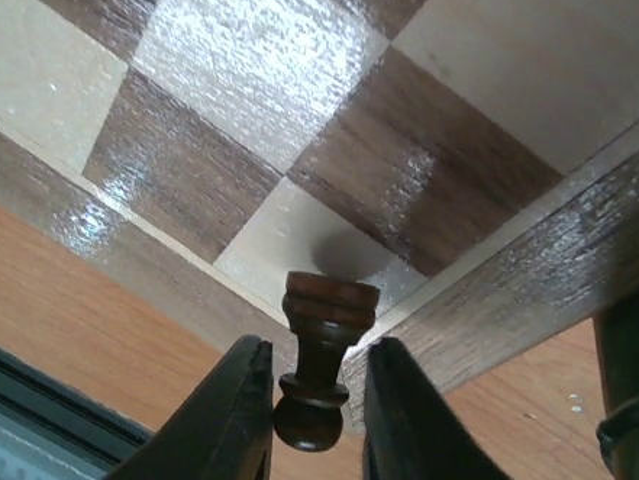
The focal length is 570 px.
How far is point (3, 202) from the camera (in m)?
0.122
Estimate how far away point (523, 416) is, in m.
0.149
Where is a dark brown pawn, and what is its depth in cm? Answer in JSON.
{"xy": [328, 311], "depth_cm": 9.1}
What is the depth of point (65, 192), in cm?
11.4
